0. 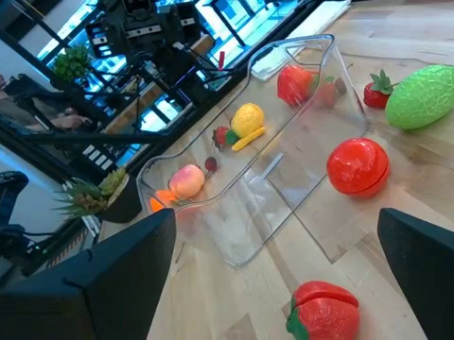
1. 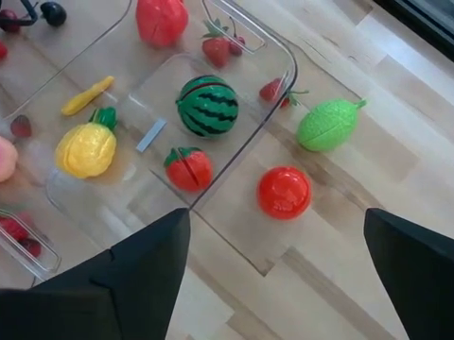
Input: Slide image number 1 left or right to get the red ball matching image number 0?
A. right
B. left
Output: A
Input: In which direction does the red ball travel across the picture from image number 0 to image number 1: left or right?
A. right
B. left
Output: B
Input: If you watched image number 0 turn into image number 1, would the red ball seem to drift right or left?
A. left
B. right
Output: A
